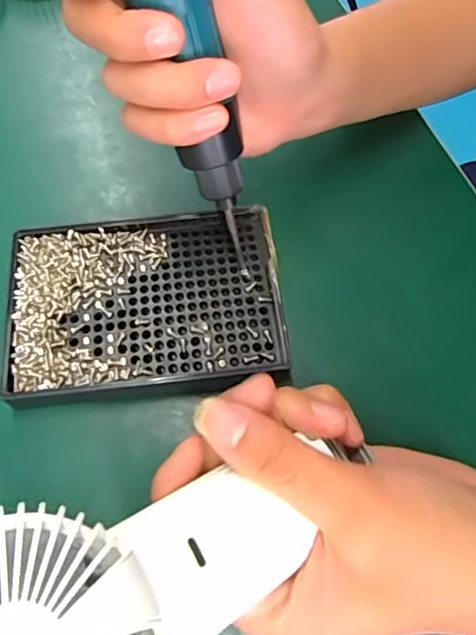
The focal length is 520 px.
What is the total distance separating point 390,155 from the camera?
312mm

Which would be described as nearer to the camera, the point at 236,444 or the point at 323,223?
the point at 236,444

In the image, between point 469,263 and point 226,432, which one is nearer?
point 226,432

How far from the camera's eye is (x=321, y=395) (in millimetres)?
226

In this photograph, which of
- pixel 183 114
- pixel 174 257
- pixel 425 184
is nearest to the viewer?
pixel 183 114

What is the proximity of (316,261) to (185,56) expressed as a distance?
14.4cm

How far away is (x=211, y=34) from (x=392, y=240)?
0.545 ft

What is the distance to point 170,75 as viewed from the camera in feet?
0.588

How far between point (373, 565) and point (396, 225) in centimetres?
18.2

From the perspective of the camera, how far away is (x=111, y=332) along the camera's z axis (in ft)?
0.869

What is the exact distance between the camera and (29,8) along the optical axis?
0.352 meters

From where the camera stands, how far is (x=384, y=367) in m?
0.274

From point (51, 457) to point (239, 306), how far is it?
114 mm

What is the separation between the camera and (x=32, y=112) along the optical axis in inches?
12.60

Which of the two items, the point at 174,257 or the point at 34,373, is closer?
the point at 34,373

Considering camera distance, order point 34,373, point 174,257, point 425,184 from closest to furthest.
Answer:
point 34,373 < point 174,257 < point 425,184

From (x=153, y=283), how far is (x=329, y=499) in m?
0.138

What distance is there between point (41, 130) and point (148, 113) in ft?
0.528

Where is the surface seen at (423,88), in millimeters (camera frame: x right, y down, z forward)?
(111, -139, 297)

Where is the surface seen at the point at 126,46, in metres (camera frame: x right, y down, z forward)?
(-0.040, -0.098, 0.169)

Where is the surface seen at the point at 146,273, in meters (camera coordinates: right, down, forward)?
(-0.050, -0.026, 0.276)

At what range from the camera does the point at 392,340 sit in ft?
0.915

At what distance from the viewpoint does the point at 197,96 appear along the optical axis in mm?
185
